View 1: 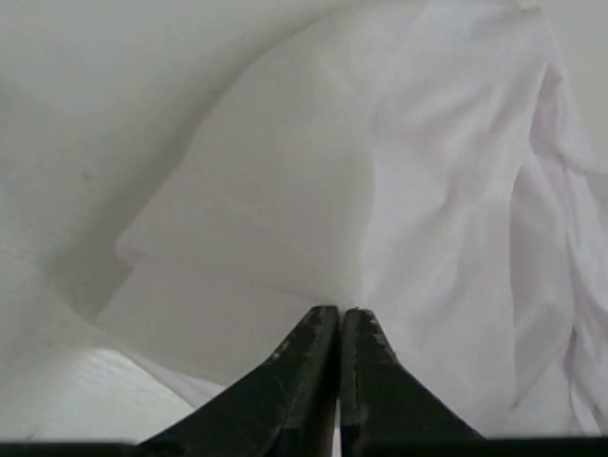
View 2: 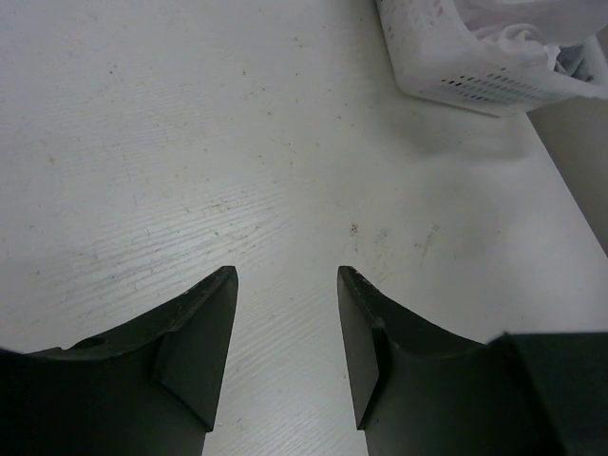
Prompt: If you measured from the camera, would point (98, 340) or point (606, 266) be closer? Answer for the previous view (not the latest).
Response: point (98, 340)

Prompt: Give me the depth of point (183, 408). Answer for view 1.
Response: approx. 27.7 cm

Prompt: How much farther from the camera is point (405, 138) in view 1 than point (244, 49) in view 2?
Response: 5.0 cm

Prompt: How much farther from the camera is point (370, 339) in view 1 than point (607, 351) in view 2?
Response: 8.6 cm

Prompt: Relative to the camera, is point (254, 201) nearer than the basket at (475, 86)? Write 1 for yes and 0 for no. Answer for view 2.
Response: 1

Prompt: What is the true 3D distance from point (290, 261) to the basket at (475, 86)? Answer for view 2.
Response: approx. 26.7 cm

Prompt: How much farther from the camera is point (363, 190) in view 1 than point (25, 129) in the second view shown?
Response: 11.1 cm

